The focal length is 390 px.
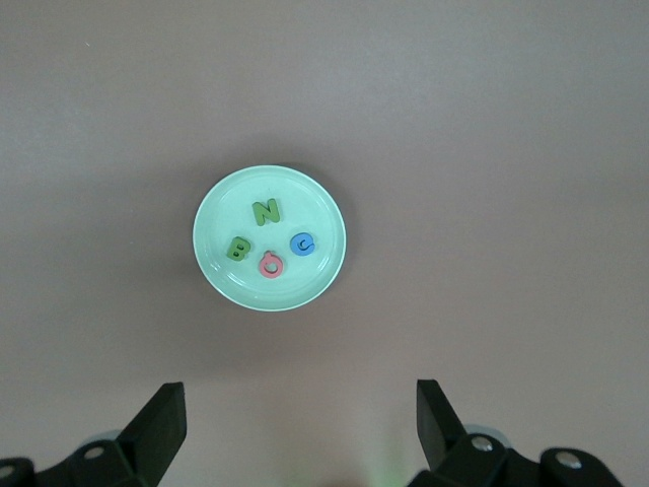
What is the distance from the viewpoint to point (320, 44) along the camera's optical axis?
0.466m

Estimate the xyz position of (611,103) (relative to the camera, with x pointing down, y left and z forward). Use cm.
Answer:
(-18.0, -36.4, 49.6)

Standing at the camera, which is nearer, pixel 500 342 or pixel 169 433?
pixel 169 433

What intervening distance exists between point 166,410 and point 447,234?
1.545 feet

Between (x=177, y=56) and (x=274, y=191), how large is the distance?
0.196m

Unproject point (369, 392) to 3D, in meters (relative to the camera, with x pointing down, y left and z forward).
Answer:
(0.231, -0.067, 0.614)

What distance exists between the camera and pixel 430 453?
0.129 metres

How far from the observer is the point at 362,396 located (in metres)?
0.616

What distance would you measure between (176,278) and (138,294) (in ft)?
0.204

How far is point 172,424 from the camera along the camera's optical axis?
13.7cm

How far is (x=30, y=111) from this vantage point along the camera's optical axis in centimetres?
47.8

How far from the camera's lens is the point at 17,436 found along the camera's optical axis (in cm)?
61.9

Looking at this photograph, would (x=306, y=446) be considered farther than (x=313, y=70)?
Yes

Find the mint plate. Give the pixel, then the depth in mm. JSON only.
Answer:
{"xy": [218, 275], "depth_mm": 530}

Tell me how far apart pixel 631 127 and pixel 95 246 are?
72.7 cm

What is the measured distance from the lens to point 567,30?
469 mm

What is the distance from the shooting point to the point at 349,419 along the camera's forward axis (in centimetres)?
62.8

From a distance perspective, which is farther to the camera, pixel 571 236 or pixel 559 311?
pixel 559 311
